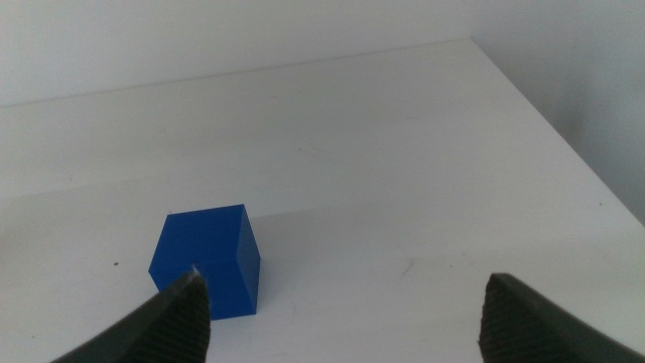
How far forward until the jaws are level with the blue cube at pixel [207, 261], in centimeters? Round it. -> 12
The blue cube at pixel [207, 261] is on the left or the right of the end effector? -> left
